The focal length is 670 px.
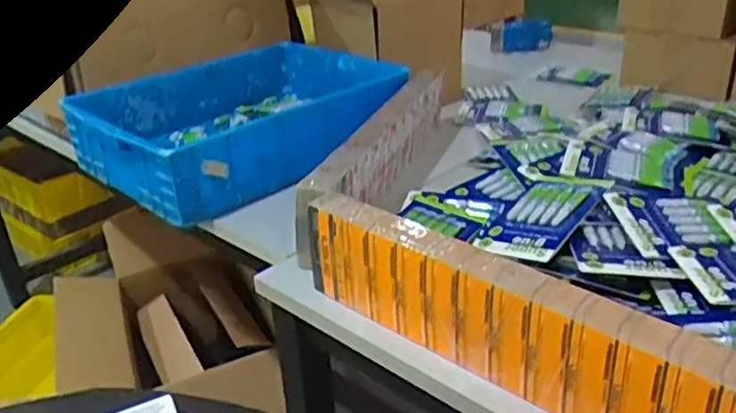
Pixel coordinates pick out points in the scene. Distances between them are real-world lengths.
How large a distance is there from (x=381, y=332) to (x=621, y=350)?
0.273 m

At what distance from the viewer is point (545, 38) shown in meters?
1.667

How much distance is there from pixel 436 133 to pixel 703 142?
43.8cm

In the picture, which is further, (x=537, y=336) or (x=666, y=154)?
(x=666, y=154)

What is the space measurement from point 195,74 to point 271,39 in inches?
8.53

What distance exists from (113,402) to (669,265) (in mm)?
588

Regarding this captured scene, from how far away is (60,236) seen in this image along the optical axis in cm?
230.0

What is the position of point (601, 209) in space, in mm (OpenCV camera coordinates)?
(284, 4, 820)

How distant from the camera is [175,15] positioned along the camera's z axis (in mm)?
1223

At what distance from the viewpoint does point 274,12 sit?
1401mm

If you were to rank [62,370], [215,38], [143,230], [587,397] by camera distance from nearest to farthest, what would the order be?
[587,397]
[62,370]
[215,38]
[143,230]

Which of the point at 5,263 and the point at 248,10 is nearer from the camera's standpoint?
the point at 248,10

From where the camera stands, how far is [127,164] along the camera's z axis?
100.1 centimetres

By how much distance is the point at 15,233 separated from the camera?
89.58 inches

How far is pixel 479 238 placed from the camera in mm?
863

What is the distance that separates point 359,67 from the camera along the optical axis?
127.0 cm

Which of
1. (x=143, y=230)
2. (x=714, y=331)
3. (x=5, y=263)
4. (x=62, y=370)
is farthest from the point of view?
(x=5, y=263)

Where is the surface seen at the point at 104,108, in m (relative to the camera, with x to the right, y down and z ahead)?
(-0.454, -0.170, 1.161)

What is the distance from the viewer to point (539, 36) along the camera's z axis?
1.727 m

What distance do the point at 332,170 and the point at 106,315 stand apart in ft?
2.337

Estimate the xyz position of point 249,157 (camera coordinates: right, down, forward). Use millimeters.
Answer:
(-180, -75, 1020)

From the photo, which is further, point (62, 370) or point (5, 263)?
point (5, 263)

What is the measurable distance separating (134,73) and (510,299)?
34.29 inches
